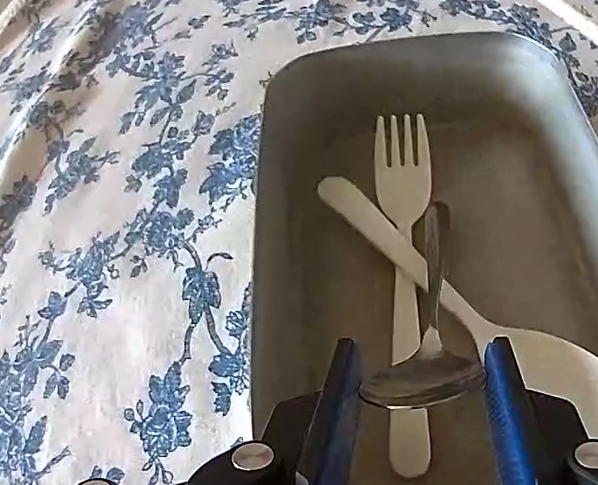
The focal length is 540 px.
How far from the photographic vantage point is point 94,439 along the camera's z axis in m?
0.202

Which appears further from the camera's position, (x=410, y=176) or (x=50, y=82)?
(x=50, y=82)

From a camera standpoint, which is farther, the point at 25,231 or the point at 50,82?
the point at 50,82

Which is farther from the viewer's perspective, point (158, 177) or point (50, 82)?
point (50, 82)

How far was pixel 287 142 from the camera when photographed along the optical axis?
225mm

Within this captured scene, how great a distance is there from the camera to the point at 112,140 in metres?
0.308

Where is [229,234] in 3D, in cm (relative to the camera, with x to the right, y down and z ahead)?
(-3.2, -0.3, 24.4)

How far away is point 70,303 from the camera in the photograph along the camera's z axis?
0.245 m

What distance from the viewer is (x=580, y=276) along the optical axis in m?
0.190

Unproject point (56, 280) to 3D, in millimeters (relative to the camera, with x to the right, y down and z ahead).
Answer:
(-125, 20, 255)

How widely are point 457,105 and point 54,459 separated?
0.239m

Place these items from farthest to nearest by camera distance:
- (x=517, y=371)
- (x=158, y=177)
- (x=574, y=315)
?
(x=158, y=177), (x=574, y=315), (x=517, y=371)

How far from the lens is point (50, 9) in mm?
456

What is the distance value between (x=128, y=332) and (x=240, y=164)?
0.098 meters

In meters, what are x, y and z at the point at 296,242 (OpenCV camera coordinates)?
(-0.001, 0.000, 0.221)

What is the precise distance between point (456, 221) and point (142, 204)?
15.6cm

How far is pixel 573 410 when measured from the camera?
0.282ft

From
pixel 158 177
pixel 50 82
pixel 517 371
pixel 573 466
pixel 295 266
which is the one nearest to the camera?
pixel 573 466

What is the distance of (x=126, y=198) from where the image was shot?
27.5cm

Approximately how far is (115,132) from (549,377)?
27.1cm

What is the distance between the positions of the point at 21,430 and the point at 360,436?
15.4 centimetres

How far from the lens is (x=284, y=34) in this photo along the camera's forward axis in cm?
33.0

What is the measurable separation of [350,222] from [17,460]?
0.186m
